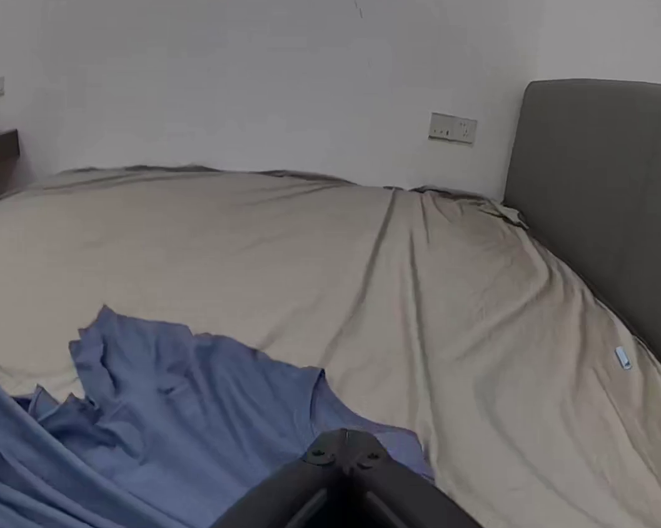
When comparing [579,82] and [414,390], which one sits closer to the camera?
[414,390]

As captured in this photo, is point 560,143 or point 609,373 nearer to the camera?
point 609,373

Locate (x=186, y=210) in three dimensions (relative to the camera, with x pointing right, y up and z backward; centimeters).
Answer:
(-39.2, 15.0, -91.9)

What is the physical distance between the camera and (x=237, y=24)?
1084mm

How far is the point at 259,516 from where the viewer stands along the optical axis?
2.52 inches

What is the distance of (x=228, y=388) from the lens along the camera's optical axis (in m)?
0.380

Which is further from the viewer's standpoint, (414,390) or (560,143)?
(560,143)

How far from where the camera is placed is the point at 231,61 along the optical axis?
1.150 metres

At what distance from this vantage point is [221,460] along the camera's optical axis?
297mm

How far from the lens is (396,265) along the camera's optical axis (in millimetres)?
708

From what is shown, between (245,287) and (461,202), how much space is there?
3.055 feet

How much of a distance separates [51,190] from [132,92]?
0.495 m

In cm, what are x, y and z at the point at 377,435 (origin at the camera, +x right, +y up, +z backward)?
(4.7, -17.5, -33.5)

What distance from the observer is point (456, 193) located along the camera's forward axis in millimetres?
1293

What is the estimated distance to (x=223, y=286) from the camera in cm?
58.7

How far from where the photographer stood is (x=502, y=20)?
100.2 centimetres

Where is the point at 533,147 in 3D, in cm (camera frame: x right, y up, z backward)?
(67.1, 40.1, -102.5)

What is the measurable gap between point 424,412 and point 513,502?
5.74 inches

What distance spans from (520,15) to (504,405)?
133.6 cm

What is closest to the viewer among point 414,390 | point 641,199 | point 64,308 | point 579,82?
point 414,390

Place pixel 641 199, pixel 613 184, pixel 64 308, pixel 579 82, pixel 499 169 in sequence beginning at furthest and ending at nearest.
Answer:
pixel 499 169 > pixel 579 82 > pixel 613 184 > pixel 641 199 > pixel 64 308

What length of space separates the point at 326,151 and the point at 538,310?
95.1cm

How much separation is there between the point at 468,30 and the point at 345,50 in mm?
450
